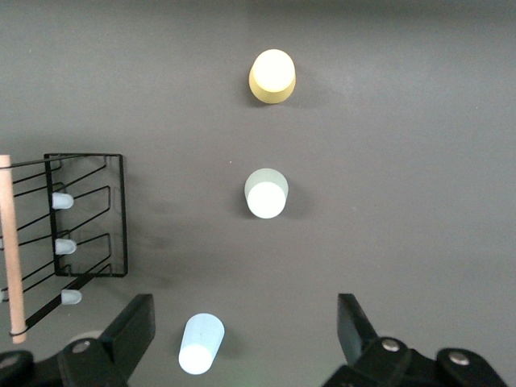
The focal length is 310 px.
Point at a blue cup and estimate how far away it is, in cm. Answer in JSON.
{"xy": [201, 344], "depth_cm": 52.3}
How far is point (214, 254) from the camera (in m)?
0.571
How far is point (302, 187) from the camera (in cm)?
54.4
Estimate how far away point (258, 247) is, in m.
0.567
